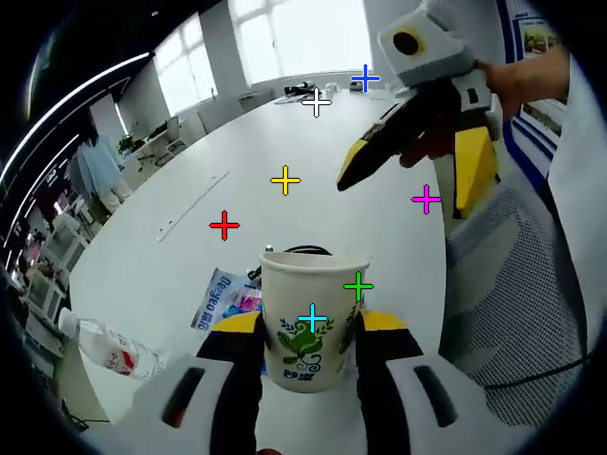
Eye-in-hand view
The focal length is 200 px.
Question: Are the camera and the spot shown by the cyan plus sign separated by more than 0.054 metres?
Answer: yes

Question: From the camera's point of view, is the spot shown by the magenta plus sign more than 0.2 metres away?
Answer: yes

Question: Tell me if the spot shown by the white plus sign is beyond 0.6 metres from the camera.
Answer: yes

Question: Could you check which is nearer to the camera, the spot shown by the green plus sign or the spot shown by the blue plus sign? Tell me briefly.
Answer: Looks like the spot shown by the green plus sign.

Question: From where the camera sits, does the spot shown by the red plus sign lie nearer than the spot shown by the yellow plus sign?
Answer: yes

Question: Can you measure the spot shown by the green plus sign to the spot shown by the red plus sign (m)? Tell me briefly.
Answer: They're about 0.354 metres apart.

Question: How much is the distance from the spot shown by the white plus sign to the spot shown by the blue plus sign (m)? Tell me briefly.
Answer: Around 1.254 metres, point to point.

